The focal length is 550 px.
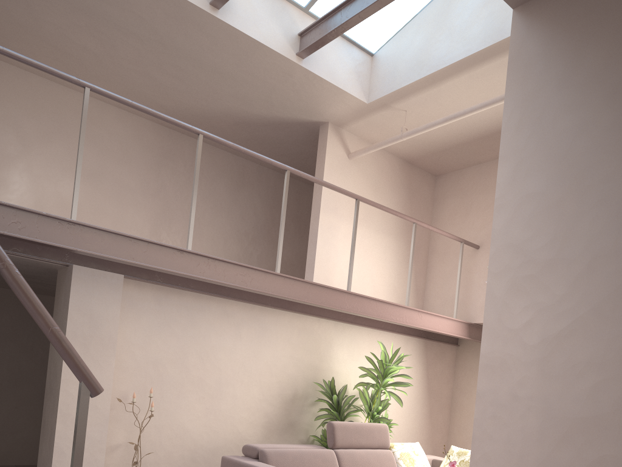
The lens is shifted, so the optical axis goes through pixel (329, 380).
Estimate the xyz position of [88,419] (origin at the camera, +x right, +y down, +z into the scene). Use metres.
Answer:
(-1.95, 0.31, 4.45)

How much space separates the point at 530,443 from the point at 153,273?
4333 mm

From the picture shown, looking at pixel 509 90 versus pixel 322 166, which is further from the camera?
pixel 322 166

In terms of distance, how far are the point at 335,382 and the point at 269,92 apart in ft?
10.4

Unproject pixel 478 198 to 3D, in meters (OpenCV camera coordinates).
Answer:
(1.88, -2.29, 6.92)

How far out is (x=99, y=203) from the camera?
6.33m

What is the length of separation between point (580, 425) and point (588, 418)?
24 mm

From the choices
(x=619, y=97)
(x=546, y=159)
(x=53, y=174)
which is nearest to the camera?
(x=619, y=97)

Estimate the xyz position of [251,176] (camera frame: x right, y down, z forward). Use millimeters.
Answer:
(-1083, -2813, 7596)

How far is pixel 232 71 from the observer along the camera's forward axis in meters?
5.41

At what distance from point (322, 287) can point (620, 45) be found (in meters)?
4.18

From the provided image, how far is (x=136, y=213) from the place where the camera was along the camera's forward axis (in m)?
6.61

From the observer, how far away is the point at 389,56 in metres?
5.57

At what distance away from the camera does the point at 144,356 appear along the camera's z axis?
16.1 feet

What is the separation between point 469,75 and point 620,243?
4.76m

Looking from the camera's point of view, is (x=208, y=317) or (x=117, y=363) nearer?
(x=117, y=363)

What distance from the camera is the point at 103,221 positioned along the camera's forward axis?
6.37m

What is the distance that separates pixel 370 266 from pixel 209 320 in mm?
2365

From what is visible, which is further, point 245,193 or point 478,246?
point 245,193

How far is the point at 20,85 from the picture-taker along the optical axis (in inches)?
227

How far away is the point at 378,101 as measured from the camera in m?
5.70

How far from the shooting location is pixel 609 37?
1178mm

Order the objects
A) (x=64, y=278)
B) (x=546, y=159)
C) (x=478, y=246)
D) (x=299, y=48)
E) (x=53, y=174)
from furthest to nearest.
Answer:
(x=478, y=246), (x=53, y=174), (x=299, y=48), (x=64, y=278), (x=546, y=159)
